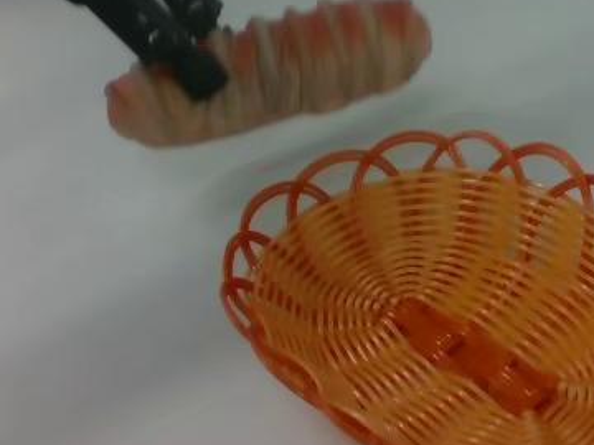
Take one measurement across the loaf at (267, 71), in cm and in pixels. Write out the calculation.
Real size: about 14.0 cm
Edge pixels: (108, 113), (429, 29)
Apparent size = sqrt((429 - 108)^2 + (113 - 29)^2) = 332 px
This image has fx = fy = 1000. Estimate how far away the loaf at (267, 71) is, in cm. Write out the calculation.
Depth = focal length * real size / apparent size = 1000 * 14.0 / 332 = 42.2 cm
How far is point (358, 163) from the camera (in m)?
0.416
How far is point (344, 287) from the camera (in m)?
0.354
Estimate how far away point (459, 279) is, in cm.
35.6
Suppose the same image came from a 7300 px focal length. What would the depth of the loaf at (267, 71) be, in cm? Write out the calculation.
Depth = focal length * real size / apparent size = 7300 * 14.0 / 332 = 307.8 cm
